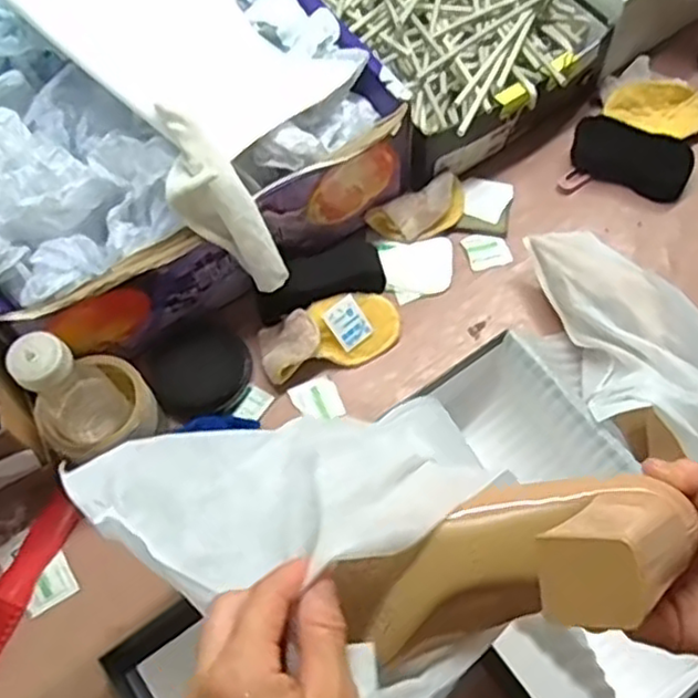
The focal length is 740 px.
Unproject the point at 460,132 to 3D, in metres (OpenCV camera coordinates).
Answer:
(0.105, -0.203, 0.697)

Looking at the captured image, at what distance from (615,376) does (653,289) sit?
0.09 m

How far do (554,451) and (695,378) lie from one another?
5.06 inches

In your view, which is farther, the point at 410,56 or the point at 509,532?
the point at 410,56

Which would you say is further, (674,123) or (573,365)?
(674,123)

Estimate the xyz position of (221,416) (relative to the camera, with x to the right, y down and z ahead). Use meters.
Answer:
(-0.117, 0.063, 0.690)

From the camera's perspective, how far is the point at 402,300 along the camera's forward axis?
750 mm

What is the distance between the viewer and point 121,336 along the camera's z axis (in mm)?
687

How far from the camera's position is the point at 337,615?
0.32 metres

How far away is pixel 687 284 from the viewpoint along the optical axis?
73.6 centimetres

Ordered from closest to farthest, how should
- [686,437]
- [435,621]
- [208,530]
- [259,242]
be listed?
[435,621] → [208,530] → [686,437] → [259,242]

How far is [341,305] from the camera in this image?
0.70 meters

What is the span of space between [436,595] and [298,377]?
0.38 m

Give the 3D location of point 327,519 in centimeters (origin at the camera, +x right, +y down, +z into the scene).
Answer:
(-1.0, 7.9, 34.3)

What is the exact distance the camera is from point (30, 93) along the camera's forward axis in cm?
70.3

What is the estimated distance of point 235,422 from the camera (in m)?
0.69

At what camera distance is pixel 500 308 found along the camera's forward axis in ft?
2.41

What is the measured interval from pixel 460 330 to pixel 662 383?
207 mm

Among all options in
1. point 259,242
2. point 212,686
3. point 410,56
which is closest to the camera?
point 212,686

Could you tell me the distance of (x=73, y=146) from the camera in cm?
66.5

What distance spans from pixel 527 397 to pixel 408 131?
0.28m

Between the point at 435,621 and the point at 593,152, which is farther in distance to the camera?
the point at 593,152

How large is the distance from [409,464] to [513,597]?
8.6 cm
